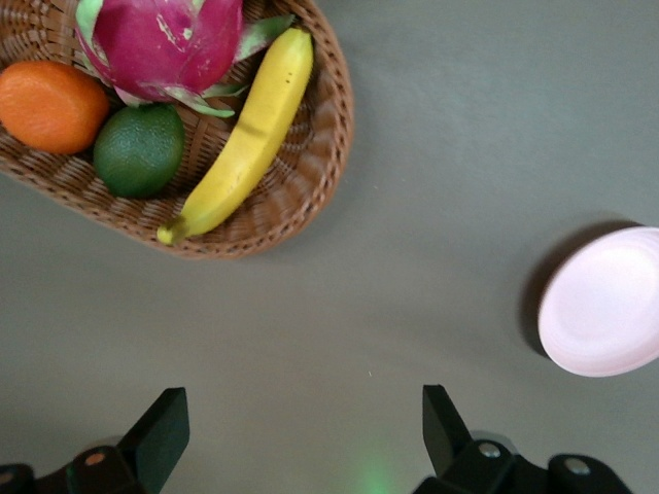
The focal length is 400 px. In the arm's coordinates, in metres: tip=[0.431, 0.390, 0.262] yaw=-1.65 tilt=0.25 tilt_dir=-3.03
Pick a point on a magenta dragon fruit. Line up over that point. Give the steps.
Magenta dragon fruit: pixel (166, 42)
Where the gripper would land: (305, 213)
Offset right in the image ≈ -0.082 m
Offset up in the image ≈ 0.147 m
Image right, in the arm's axes = (cos(yaw), sin(yaw)) = (cos(-1.65), sin(-1.65)) = (-0.079, -0.997)
Image up, in the arm's axes = (-sin(yaw), cos(yaw)) = (0.997, -0.079)
Move = offset right × image right + offset up × image up = -0.082 × (-0.079, -0.997) + 0.147 × (0.997, -0.079) = (0.153, 0.070) m
Goal = tip + move = (0.431, 0.390) + (0.153, 0.070) = (0.584, 0.460) m
Distance to move = √(0.153² + 0.070²) = 0.168 m
Lined up before moving (within 0.02 m)? 0.168 ≥ 0.02, so no
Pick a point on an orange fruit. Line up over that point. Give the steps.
Orange fruit: pixel (49, 105)
Where the gripper would land: (305, 213)
Offset right in the image ≈ -0.182 m
Offset up in the image ≈ 0.111 m
Image right, in the arm's axes = (cos(yaw), sin(yaw)) = (cos(-1.65), sin(-1.65)) = (-0.079, -0.997)
Image up, in the arm's axes = (-sin(yaw), cos(yaw)) = (0.997, -0.079)
Move = offset right × image right + offset up × image up = -0.182 × (-0.079, -0.997) + 0.111 × (0.997, -0.079) = (0.125, 0.173) m
Goal = tip + move = (0.431, 0.390) + (0.125, 0.173) = (0.556, 0.563) m
Distance to move = √(0.125² + 0.173²) = 0.213 m
Lined up before moving (within 0.02 m)? 0.213 ≥ 0.02, so no
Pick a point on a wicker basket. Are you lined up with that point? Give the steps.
Wicker basket: pixel (320, 155)
Where the gripper would land: (305, 213)
Offset right in the image ≈ 0.016 m
Offset up in the image ≈ 0.065 m
Image right, in the arm's axes = (cos(yaw), sin(yaw)) = (cos(-1.65), sin(-1.65)) = (-0.079, -0.997)
Image up, in the arm's axes = (-sin(yaw), cos(yaw)) = (0.997, -0.079)
Move = offset right × image right + offset up × image up = 0.016 × (-0.079, -0.997) + 0.065 × (0.997, -0.079) = (0.064, -0.021) m
Goal = tip + move = (0.431, 0.390) + (0.064, -0.021) = (0.495, 0.369) m
Distance to move = √(0.064² + (-0.021)²) = 0.067 m
Lined up (within 0.02 m)? 0.067 ≥ 0.02, so no
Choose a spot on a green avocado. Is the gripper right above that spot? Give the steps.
Green avocado: pixel (139, 148)
Where the gripper would land: (305, 213)
Offset right in the image ≈ -0.128 m
Offset up in the image ≈ 0.077 m
Image right, in the arm's axes = (cos(yaw), sin(yaw)) = (cos(-1.65), sin(-1.65)) = (-0.079, -0.997)
Image up, in the arm's axes = (-sin(yaw), cos(yaw)) = (0.997, -0.079)
Move = offset right × image right + offset up × image up = -0.128 × (-0.079, -0.997) + 0.077 × (0.997, -0.079) = (0.087, 0.122) m
Goal = tip + move = (0.431, 0.390) + (0.087, 0.122) = (0.518, 0.512) m
Distance to move = √(0.087² + 0.122²) = 0.150 m
Lined up (within 0.02 m)? 0.150 ≥ 0.02, so no
